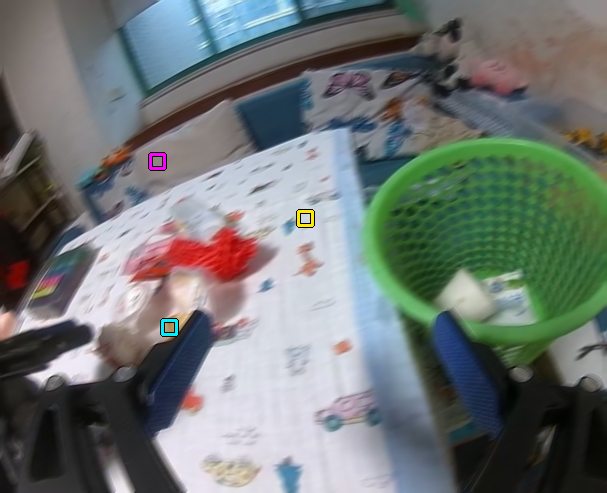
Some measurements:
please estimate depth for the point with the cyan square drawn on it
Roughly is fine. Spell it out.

Twenty-seven centimetres.

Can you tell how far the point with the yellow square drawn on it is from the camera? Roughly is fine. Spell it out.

Thirty-seven centimetres.

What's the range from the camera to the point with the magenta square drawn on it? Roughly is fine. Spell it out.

One hundred twenty-two centimetres.

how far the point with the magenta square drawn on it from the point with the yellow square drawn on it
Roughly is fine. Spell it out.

One hundred seventeen centimetres.

